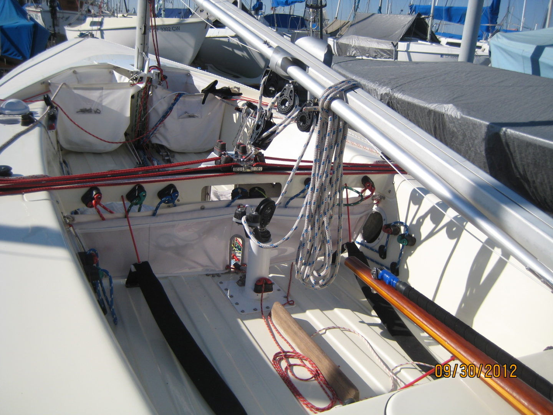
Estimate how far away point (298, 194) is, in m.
2.230
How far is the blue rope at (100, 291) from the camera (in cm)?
168.8
